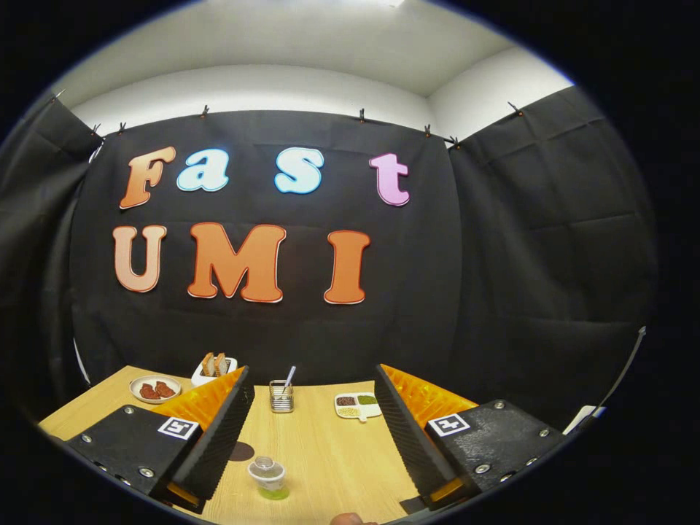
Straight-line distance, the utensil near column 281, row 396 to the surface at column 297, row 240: 58.8 centimeters.
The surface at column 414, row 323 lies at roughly 87.4 centimeters from the camera.
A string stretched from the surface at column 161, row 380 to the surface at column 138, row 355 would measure 24.2 centimeters.
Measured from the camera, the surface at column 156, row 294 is 66.9 centimeters away.
